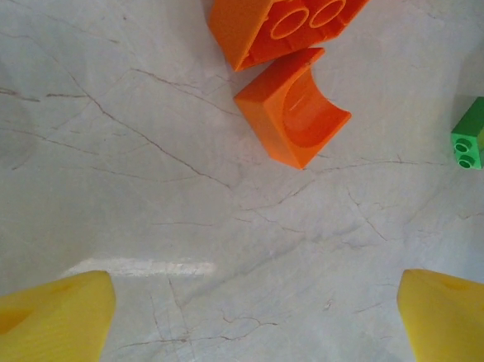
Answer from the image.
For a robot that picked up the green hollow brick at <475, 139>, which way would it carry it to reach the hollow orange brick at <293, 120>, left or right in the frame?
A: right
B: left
B
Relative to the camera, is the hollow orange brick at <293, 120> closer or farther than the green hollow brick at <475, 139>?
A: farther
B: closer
B
